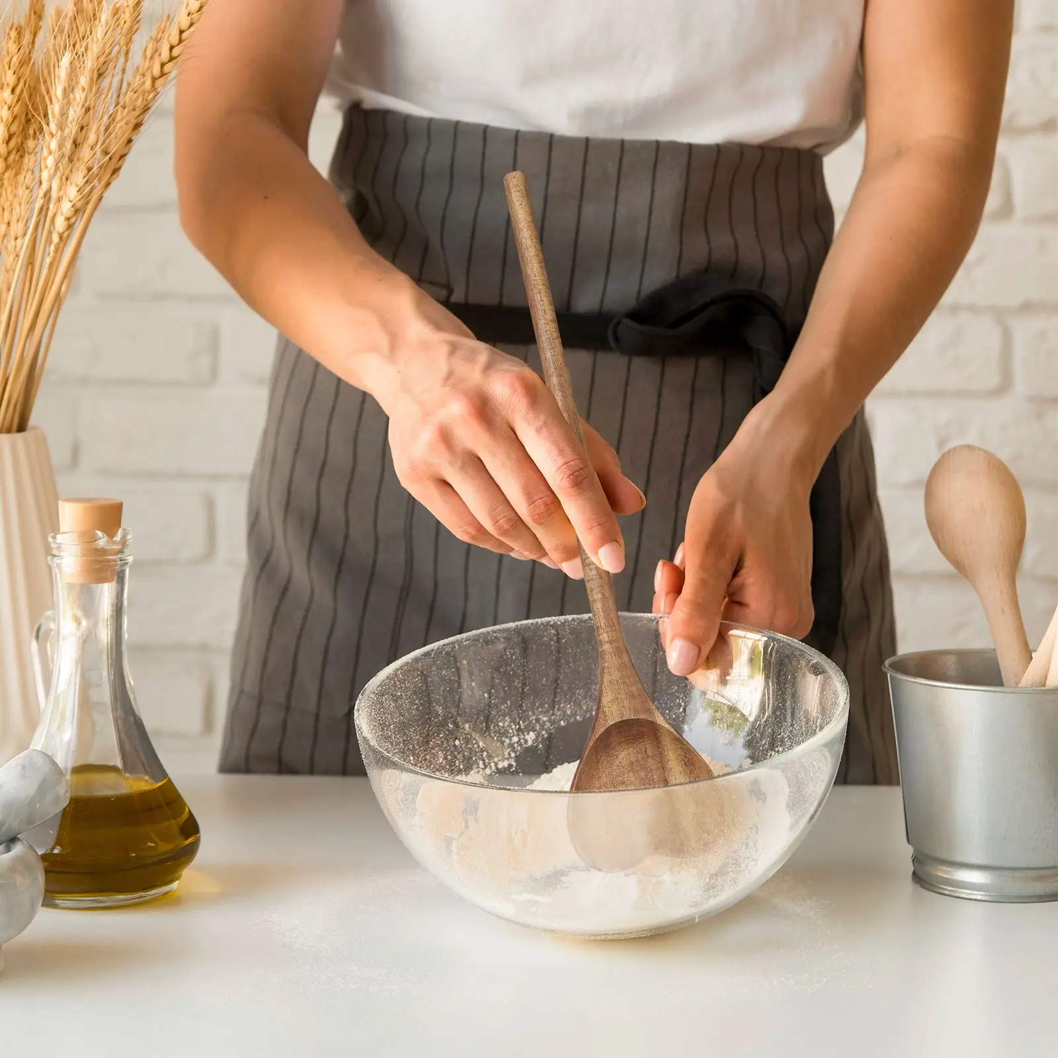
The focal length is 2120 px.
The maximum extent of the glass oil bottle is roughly 18.4 centimeters.
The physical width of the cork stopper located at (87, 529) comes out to 2.4 centimeters.
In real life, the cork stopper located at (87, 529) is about 3.9 centimeters long.
